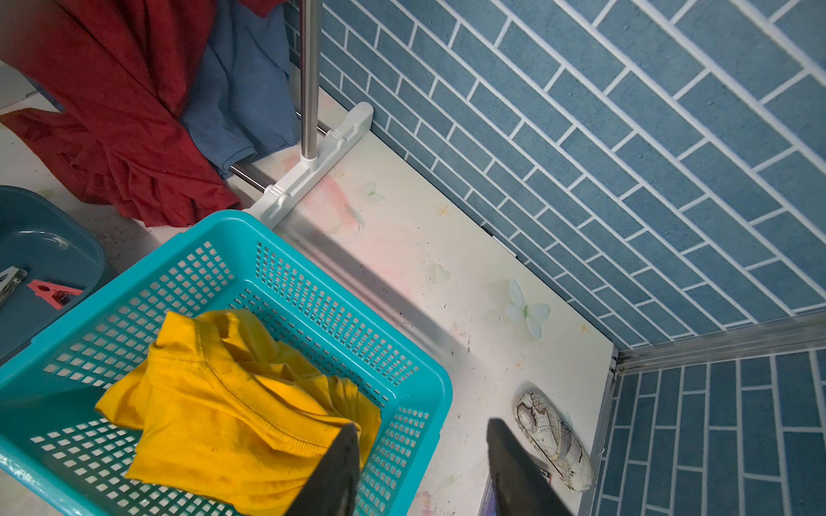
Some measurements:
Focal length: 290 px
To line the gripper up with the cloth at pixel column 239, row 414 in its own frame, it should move 17.0 cm to the left and 15.1 cm down.
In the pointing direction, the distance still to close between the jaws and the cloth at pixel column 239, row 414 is 12.3 cm.
